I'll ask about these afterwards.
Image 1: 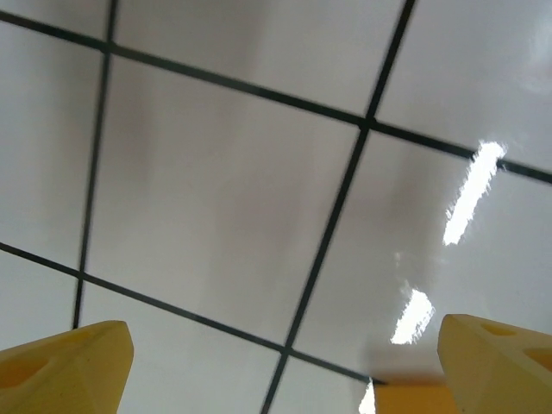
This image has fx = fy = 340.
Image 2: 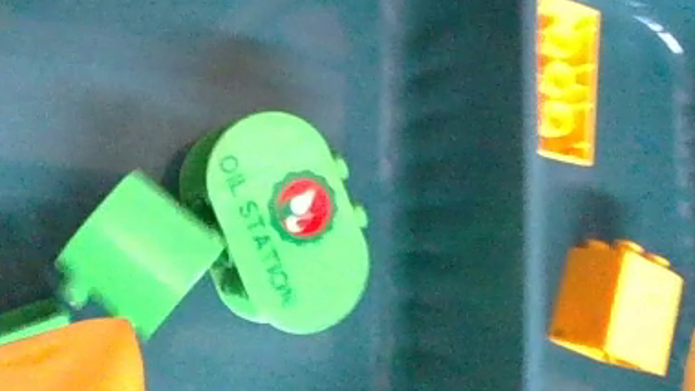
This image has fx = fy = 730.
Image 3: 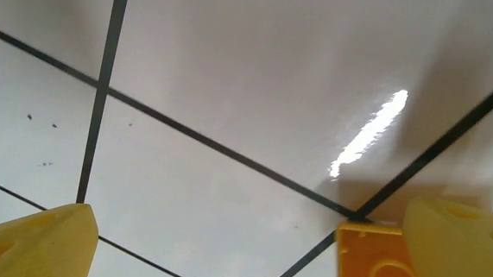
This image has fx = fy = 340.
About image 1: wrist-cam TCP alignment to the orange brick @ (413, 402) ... 2 inches to the right and 2 inches down.
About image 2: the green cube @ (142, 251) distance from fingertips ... 5 inches.
